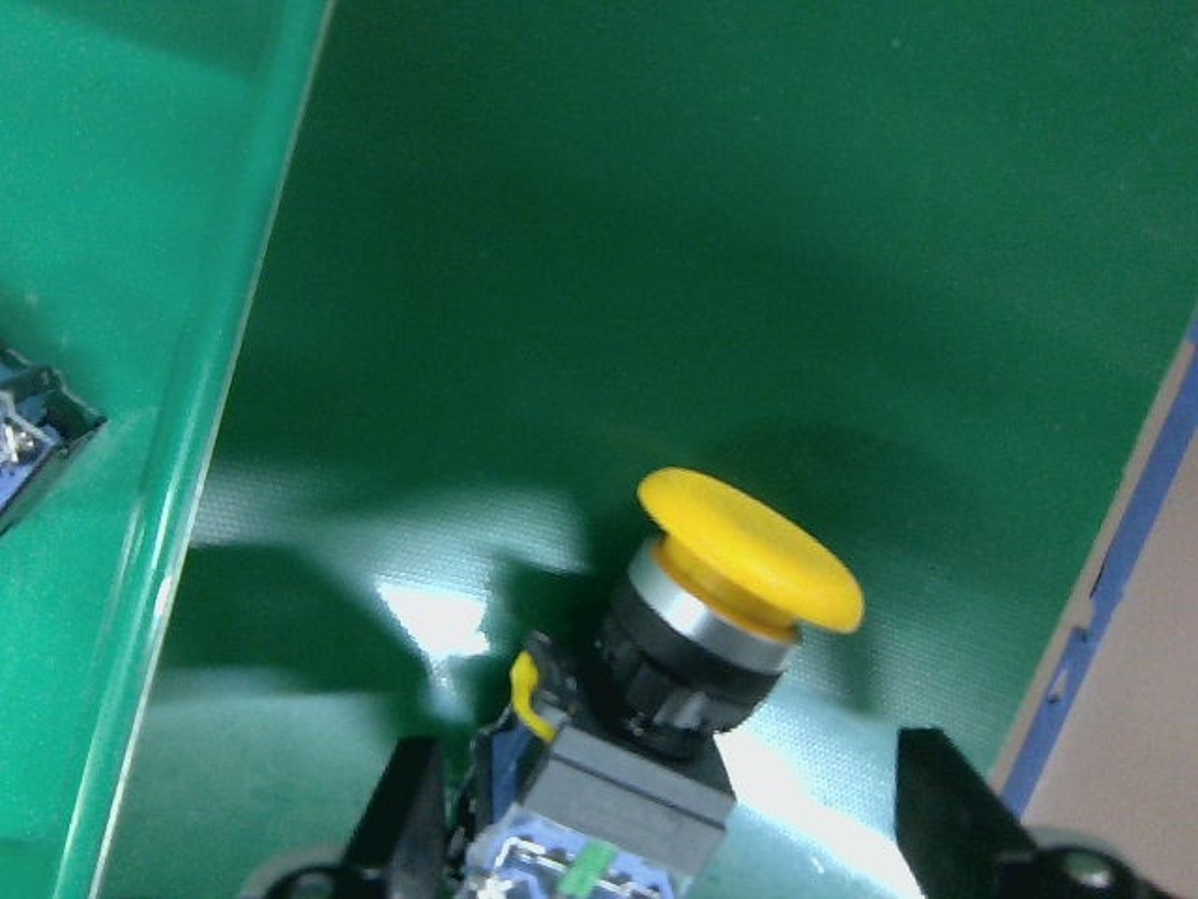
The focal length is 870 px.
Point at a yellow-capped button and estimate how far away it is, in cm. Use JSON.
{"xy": [742, 557], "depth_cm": 12.7}
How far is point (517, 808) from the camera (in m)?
0.142
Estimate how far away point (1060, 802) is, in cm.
25.9
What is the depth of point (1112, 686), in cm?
25.3
